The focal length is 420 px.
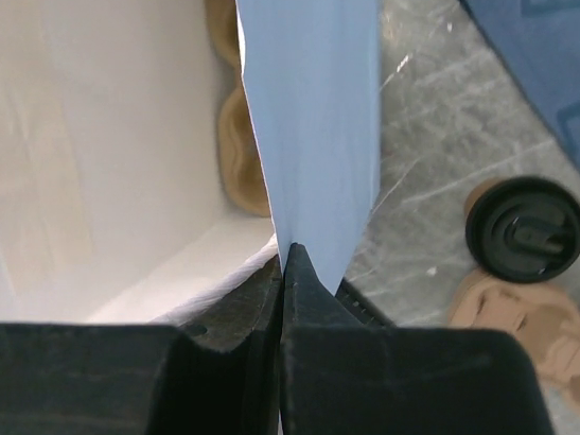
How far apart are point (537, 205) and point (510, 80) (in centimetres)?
14.4

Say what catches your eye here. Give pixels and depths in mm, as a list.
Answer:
- coffee [525,228]: 312 mm

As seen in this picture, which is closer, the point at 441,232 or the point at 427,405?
the point at 427,405

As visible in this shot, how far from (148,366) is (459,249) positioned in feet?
1.446

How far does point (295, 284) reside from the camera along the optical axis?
0.103 meters

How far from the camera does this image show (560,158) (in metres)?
0.389

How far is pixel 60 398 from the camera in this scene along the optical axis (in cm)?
3.1

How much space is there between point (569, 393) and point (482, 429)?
0.457 metres

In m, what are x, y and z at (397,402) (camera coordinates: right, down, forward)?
(0.008, 0.013, 0.030)

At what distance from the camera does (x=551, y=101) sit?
1.226 feet

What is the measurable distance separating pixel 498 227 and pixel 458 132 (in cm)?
12.6

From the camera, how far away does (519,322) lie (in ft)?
1.346

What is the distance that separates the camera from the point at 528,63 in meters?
0.369

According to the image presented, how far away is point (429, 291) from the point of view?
0.448 metres

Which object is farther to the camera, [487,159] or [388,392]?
[487,159]

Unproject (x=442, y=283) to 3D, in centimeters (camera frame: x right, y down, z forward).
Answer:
(16.4, 7.1, 44.3)

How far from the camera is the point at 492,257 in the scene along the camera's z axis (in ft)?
1.060

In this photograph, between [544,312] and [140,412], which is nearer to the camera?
[140,412]
